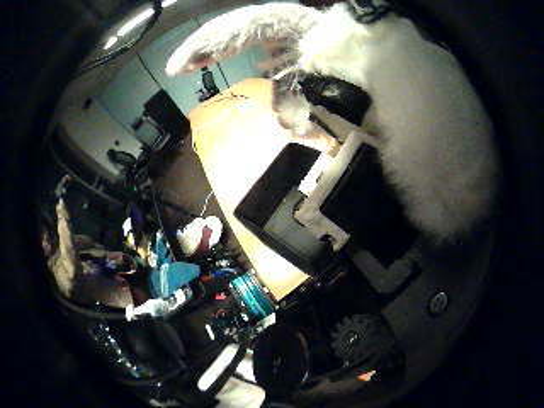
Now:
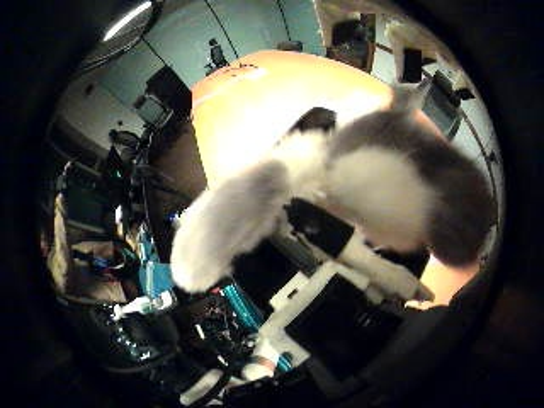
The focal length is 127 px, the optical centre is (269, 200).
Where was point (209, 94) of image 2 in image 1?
[207, 121]
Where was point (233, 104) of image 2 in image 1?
[231, 132]
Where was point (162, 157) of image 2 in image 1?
[162, 176]
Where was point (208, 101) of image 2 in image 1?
[206, 127]
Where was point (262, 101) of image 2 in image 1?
[255, 129]
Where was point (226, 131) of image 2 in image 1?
[228, 155]
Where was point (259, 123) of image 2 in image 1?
[254, 147]
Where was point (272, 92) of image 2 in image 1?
[262, 121]
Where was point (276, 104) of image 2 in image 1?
[266, 132]
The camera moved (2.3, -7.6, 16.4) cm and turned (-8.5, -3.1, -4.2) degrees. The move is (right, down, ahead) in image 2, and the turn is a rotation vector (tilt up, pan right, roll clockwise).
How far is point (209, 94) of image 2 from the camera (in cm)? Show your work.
In image 1: (207, 121)
Lens distortion: too large to triangulate
Depth by eye ≈ 89.7 cm
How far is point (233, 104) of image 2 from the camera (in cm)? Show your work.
In image 1: (231, 132)
Lens distortion: too large to triangulate
Depth by eye ≈ 70.8 cm
